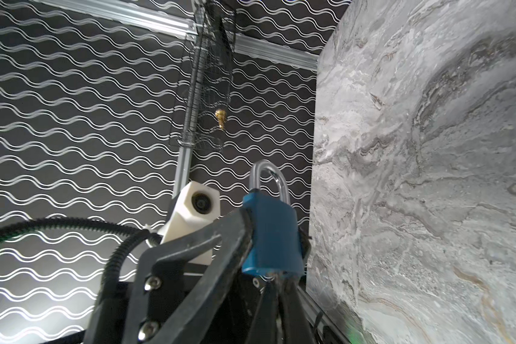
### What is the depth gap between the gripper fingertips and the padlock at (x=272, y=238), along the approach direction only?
1.2 cm.

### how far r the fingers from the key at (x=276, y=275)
0.8 cm.

